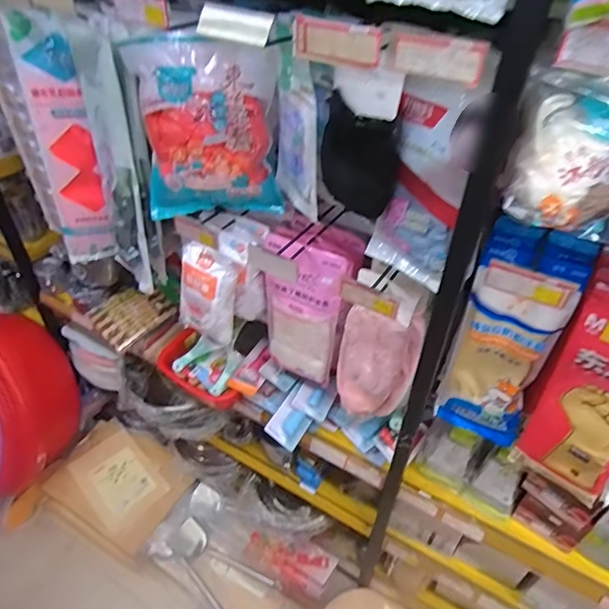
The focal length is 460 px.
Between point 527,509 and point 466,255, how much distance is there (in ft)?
1.982

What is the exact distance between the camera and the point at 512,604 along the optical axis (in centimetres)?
108.9

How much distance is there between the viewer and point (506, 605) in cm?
110.0

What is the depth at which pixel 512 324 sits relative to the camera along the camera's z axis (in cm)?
70.0

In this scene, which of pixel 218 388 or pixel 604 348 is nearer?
pixel 604 348

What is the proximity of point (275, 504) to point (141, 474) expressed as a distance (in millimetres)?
439

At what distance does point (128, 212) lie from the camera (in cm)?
89.8

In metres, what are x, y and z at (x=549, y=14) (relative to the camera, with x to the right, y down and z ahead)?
(0.236, -0.280, 0.424)

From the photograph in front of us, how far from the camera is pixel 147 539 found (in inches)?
56.20

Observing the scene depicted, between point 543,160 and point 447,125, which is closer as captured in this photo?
point 543,160

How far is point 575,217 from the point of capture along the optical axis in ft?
1.669

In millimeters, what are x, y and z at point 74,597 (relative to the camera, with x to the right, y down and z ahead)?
(-681, 868, 1448)

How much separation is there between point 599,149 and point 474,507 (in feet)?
2.534

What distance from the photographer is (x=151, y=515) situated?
1.454 metres

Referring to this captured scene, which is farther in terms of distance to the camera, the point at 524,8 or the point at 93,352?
the point at 93,352

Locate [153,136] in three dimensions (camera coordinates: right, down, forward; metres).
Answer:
(-0.256, -0.287, 0.786)

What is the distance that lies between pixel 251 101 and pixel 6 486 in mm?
1495

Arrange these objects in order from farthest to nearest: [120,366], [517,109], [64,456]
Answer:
[64,456] > [120,366] > [517,109]

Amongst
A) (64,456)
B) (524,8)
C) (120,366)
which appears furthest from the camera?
(64,456)

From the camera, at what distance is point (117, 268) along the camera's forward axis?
1315 millimetres

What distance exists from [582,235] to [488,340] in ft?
0.778

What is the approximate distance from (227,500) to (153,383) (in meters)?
0.468

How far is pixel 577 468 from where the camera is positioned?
715 mm
